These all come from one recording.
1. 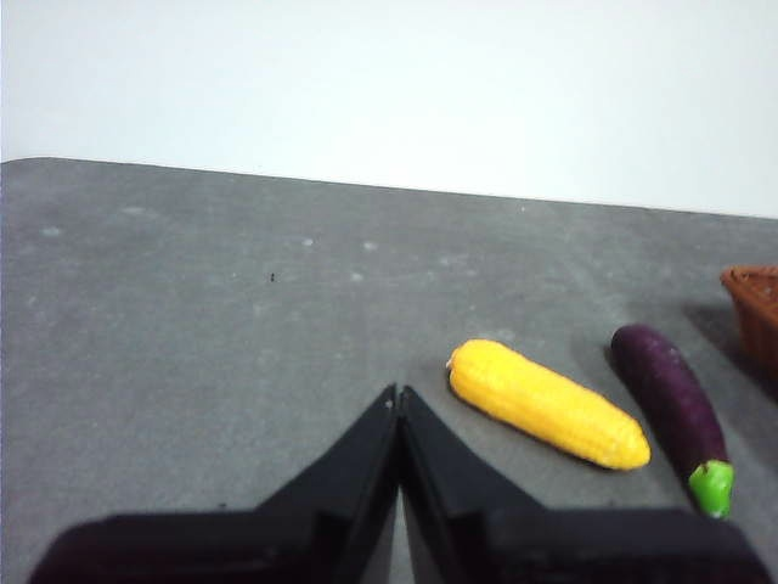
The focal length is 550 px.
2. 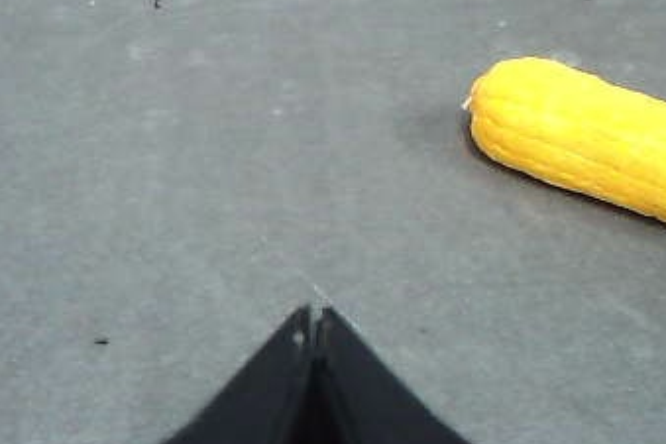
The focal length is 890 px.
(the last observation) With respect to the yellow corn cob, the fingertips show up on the left side of the frame.
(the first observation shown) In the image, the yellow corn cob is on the right.
